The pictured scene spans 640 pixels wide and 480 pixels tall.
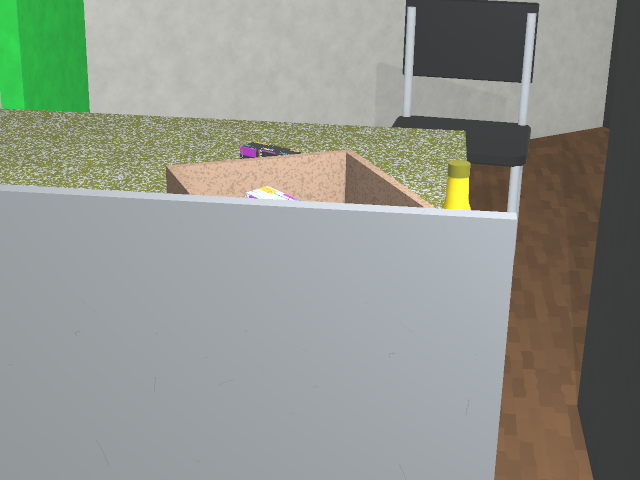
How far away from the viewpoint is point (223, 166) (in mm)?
1644

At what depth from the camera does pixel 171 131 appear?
2453 mm

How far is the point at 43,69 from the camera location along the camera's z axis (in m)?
2.962

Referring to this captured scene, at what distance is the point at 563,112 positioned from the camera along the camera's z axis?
5186 millimetres

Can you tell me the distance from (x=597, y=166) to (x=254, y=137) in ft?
8.757

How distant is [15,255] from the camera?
1.097 m

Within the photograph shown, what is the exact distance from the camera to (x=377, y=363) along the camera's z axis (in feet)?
3.588

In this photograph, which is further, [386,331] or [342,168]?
[342,168]

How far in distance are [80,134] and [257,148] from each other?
2.653 feet

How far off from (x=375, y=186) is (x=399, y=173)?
579 mm

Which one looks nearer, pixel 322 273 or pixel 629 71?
pixel 322 273

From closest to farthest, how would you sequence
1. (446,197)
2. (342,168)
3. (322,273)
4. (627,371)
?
(322,273) → (446,197) → (342,168) → (627,371)

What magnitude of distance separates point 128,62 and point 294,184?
2.362 meters

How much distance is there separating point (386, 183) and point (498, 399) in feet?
1.800

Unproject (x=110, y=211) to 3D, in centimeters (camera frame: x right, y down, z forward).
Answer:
(-20.6, -2.8, 106.8)

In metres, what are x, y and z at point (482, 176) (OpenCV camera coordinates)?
(0.681, -0.266, 4.548)

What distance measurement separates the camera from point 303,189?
170.6cm

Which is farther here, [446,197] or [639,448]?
[639,448]

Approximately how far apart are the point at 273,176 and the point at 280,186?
0.021 metres

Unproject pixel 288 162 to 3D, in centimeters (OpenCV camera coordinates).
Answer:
(-4.9, -12.0, 168.0)

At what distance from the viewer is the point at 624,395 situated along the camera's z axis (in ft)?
6.945

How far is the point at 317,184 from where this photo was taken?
1.711 metres

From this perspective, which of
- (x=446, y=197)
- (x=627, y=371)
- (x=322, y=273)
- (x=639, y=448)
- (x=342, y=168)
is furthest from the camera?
(x=627, y=371)
